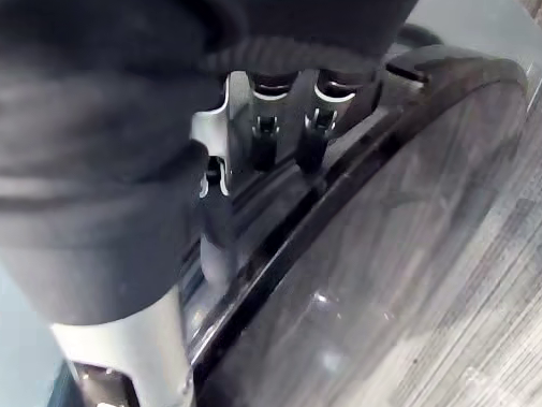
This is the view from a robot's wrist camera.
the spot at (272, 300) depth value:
14.7 centimetres
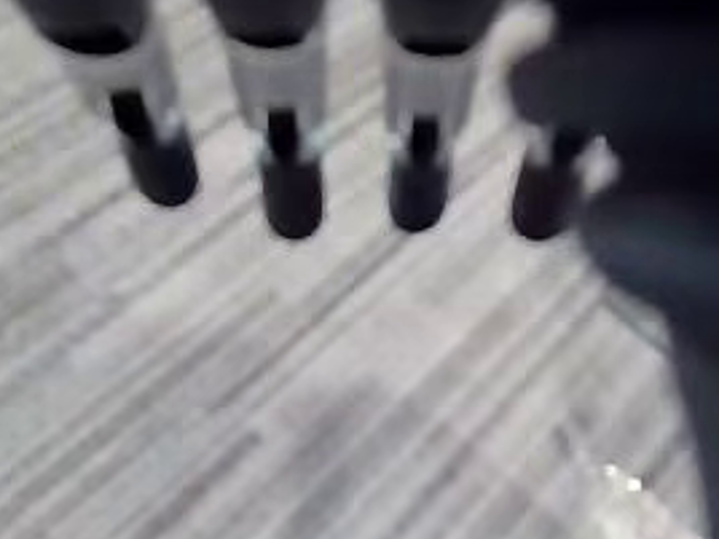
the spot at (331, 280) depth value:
61.5 centimetres
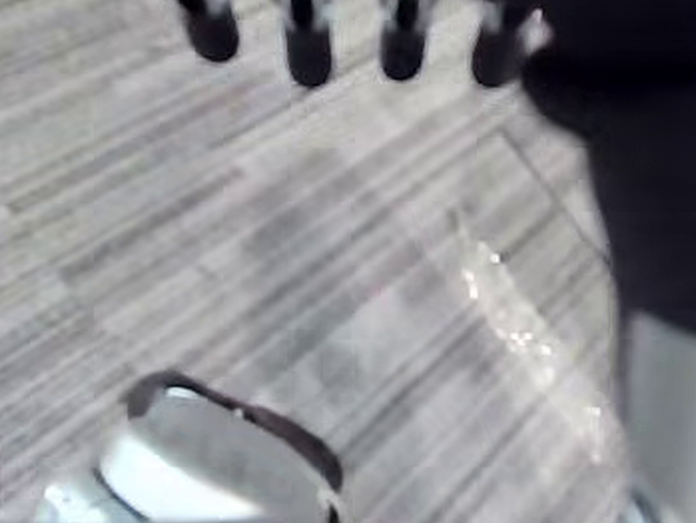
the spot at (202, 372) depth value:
51.2 centimetres
